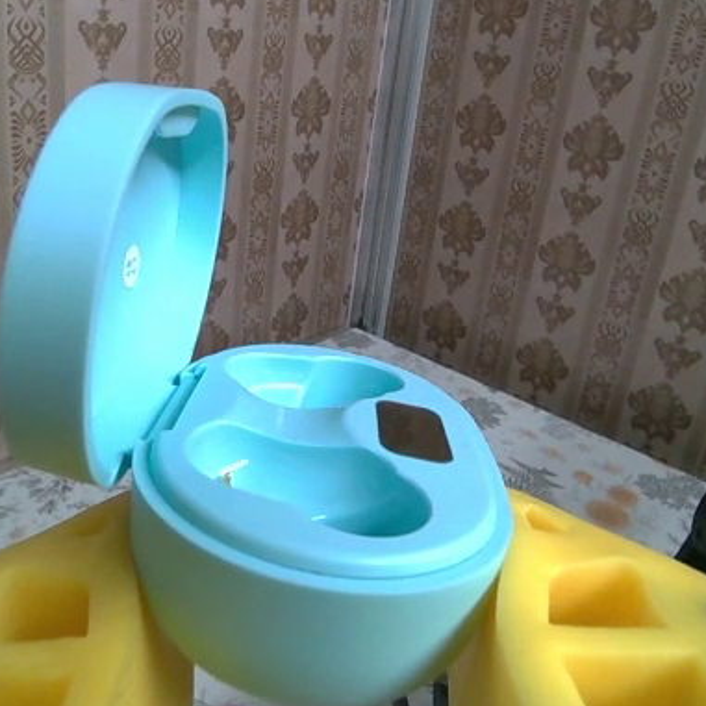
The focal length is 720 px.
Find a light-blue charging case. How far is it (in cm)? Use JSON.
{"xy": [293, 466], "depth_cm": 8.1}
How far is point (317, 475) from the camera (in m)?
0.08
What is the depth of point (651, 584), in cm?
7.0
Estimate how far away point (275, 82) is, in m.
0.79
